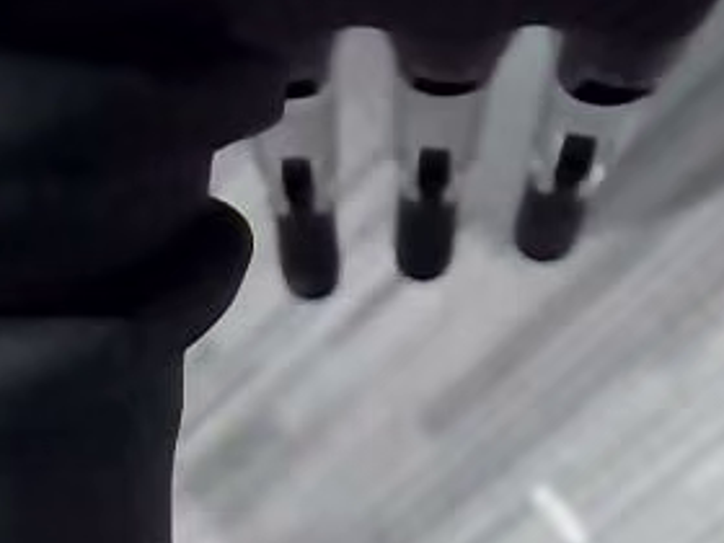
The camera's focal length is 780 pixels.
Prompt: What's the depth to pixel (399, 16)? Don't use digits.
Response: eight centimetres

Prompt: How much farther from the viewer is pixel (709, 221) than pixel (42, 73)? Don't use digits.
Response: fifty-four centimetres

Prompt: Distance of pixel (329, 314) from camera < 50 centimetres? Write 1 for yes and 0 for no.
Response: 0

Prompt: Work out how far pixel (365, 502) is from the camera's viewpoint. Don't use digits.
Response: sixty-four centimetres

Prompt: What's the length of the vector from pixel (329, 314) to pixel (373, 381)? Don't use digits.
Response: eight centimetres

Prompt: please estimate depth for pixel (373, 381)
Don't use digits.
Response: sixty-seven centimetres

